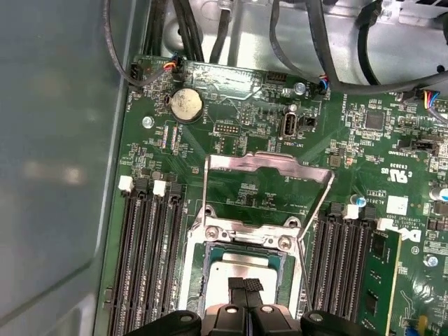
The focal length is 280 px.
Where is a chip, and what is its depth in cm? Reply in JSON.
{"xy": [374, 118], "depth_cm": 18.0}
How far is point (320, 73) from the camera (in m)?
0.193
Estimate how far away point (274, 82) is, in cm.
17.9
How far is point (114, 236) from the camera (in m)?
0.178
